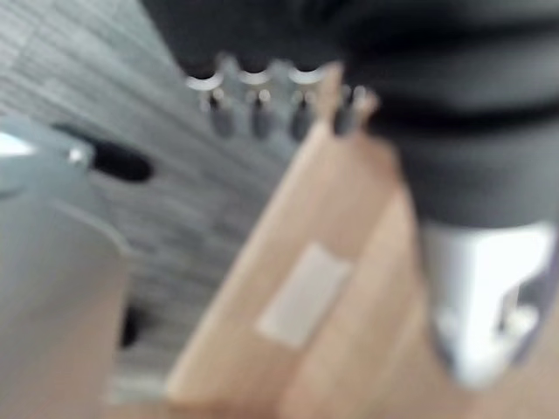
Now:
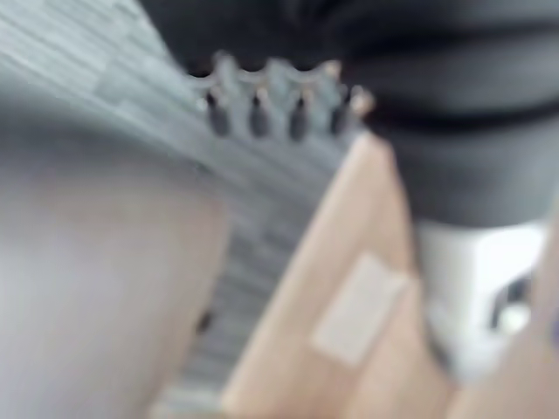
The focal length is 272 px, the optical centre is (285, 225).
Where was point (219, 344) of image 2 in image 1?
[165, 332]
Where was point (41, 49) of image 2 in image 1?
out of view
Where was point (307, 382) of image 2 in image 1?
[253, 364]
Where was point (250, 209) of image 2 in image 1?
[197, 202]
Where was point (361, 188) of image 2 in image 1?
[310, 185]
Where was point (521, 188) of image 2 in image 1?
moved
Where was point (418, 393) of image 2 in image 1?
[350, 371]
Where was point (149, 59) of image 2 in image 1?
[79, 33]
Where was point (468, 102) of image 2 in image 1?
moved
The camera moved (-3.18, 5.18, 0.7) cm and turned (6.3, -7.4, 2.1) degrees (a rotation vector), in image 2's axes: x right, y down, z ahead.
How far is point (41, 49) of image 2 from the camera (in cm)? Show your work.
Same point in image 1: out of view, so can't triangulate
Estimated depth ~ 42.6 cm
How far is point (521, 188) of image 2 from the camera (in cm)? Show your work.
Same point in image 1: it moved, so can't triangulate
Estimated depth ~ 9.4 cm
